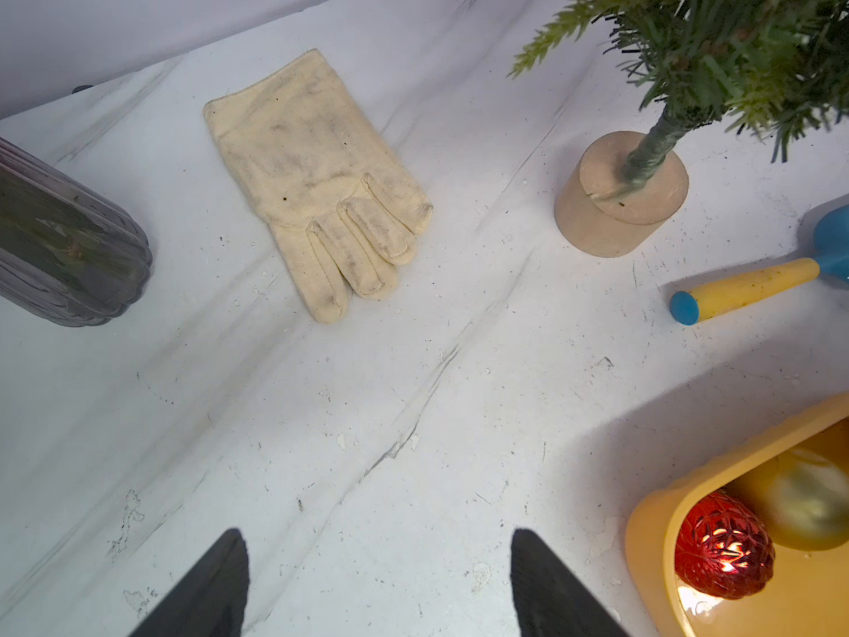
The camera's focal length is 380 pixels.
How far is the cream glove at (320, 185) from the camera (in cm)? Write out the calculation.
Real size ≈ 12.9 cm
Edges: (263, 218), (388, 147)
Apparent size = √((388 - 263)² + (218 - 147)²) = 144 px
Distance = focal length · real size / apparent size = 380 · 12.9 / 144 = 34.0 cm
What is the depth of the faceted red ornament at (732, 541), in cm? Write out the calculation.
Real size ≈ 5.3 cm
Edges: (697, 589), (753, 513)
Apparent size = √((753 - 697)² + (589 - 513)²) = 94 px
Distance = focal length · real size / apparent size = 380 · 5.3 / 94 = 21.4 cm
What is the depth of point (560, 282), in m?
0.314
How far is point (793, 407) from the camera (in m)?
0.278
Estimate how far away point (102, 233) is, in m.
0.291
